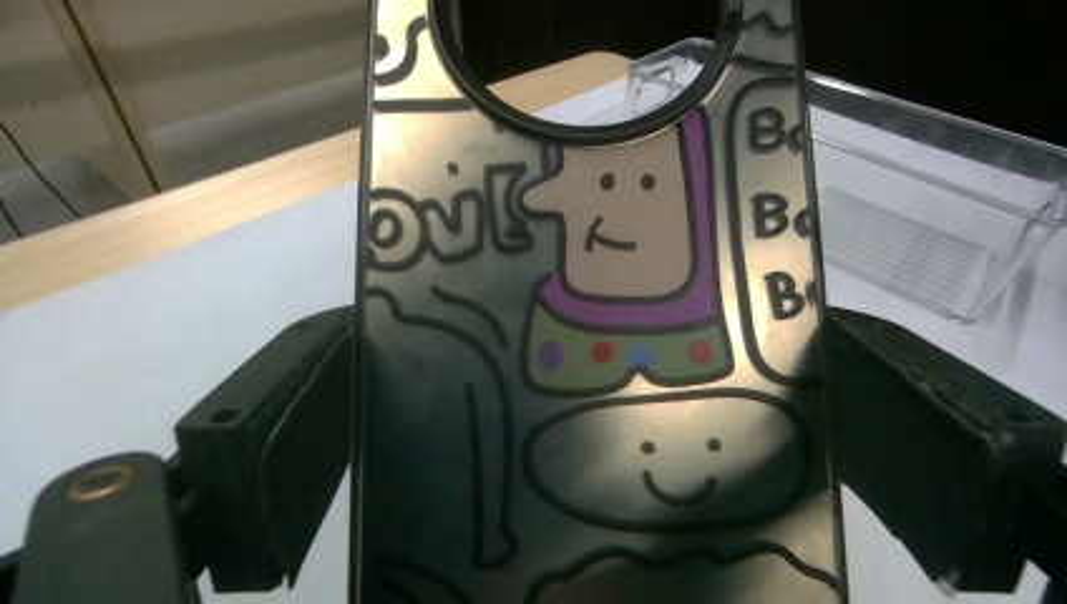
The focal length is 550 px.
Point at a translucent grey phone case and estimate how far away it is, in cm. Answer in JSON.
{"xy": [590, 454], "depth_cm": 7.7}
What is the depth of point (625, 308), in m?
0.079
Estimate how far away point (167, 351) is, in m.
0.258
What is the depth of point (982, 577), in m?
0.063
